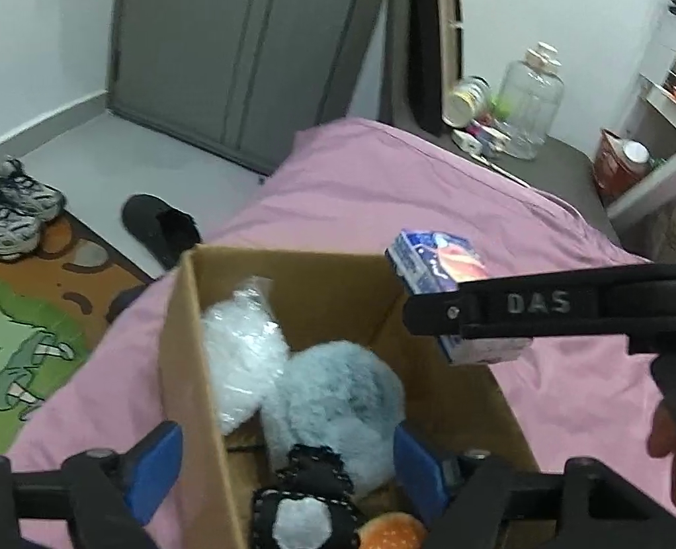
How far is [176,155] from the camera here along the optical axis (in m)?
1.394

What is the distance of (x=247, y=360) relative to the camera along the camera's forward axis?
0.265 meters

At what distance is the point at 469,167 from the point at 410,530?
1.720 feet

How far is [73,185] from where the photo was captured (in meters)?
1.162

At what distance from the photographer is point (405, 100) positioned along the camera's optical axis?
818 mm

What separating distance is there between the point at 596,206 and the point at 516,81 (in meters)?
0.283

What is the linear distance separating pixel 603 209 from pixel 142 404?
89.9cm

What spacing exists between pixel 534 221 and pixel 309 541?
511mm

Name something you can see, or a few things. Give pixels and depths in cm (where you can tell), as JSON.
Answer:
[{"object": "cardboard box", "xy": [189, 374], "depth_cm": 22.8}, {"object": "tissue pack", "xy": [434, 265], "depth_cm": 23.4}, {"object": "clear crinkly bag", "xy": [243, 349]}, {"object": "small burger toy", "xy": [391, 538], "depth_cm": 24.0}, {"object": "pale blue fluffy plush", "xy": [334, 401], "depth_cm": 25.5}, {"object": "pink bed", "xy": [427, 190], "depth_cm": 57.8}]

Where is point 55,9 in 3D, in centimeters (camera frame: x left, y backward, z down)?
(74.4, -104.9, -75.1)

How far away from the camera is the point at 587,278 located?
13.8cm

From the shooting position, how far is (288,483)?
22.6 centimetres

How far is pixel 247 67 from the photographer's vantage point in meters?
1.279

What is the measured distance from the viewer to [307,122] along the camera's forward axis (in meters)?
1.317

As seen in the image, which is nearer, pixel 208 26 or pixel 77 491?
pixel 77 491

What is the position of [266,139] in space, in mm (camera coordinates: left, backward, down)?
(200, -1387, -393)

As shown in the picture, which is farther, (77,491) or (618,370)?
(618,370)

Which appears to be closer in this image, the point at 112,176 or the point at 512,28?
the point at 512,28
